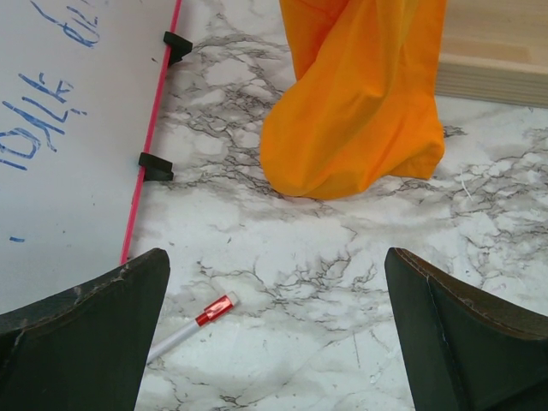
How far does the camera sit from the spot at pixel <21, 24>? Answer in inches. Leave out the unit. 11.8
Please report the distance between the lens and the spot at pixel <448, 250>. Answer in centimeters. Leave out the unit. 37.0
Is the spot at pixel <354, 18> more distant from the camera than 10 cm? yes
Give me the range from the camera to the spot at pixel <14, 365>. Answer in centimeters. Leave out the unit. 6.8
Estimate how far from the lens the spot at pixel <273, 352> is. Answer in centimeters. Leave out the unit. 32.8
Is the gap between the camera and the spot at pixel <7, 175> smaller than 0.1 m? no
